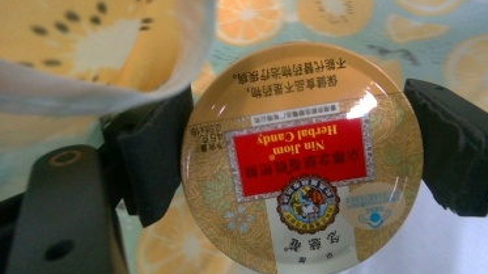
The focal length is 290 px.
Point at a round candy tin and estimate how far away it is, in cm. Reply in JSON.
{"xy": [302, 161], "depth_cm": 8.1}
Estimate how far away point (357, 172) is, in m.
0.081
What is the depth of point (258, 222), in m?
0.083
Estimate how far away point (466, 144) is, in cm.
7.3
